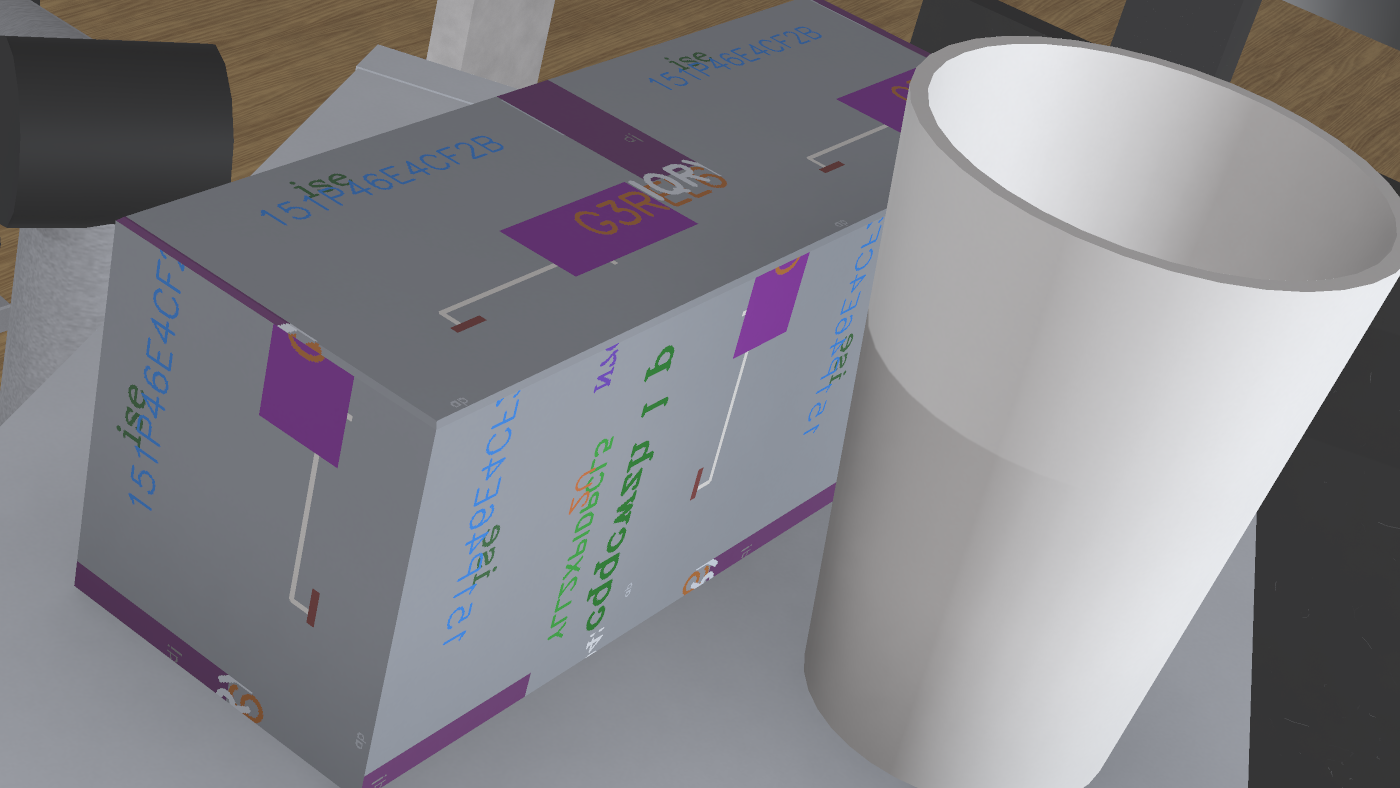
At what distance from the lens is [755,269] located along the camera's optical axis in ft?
1.27

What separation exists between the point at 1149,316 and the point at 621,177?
109 millimetres

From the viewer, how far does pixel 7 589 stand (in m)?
0.39

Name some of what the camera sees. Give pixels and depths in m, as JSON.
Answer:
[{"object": "cup", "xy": [1073, 395], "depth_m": 0.347}]

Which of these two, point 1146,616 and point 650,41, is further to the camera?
point 650,41

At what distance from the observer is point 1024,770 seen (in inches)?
15.58

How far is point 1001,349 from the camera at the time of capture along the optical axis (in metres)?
0.35

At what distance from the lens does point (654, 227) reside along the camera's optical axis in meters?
0.39

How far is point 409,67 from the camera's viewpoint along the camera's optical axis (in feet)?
1.95

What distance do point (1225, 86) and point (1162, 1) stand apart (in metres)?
4.00

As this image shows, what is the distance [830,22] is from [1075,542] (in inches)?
6.55

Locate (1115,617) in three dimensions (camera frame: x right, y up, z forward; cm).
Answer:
(6.8, -3.6, 37.4)

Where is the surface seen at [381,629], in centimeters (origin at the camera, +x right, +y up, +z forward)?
(-4.8, -3.6, 34.8)

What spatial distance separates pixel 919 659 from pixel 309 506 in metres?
0.11

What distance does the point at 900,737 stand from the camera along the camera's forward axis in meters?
0.40

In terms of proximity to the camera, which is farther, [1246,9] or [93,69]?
[1246,9]

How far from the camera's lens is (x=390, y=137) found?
0.40 meters

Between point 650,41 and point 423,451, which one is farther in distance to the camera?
point 650,41
